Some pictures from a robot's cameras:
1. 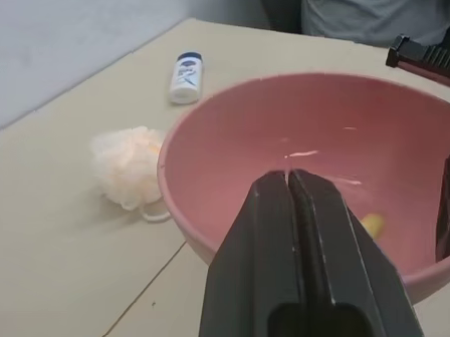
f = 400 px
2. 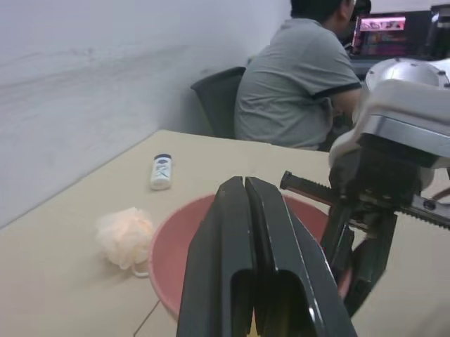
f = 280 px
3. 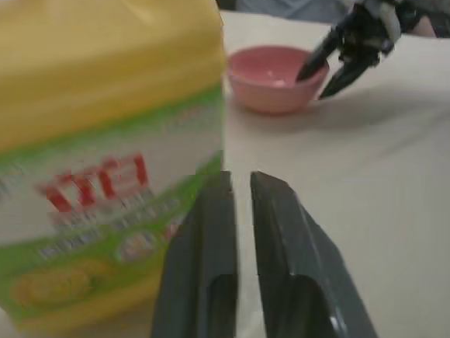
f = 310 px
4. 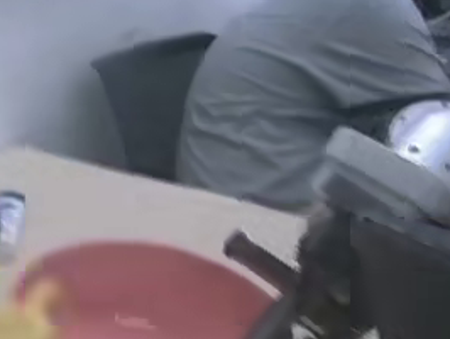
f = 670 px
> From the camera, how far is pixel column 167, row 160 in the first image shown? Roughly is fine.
Pixel column 167, row 160 in the first image shown sits 155 millimetres from the camera.
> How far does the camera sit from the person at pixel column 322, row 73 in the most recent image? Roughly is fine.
The person at pixel column 322, row 73 in the most recent image has a depth from the camera of 1019 millimetres.
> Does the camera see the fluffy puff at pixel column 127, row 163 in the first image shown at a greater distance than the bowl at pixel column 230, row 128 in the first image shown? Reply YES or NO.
YES
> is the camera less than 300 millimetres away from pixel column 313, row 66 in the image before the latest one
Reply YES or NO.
NO
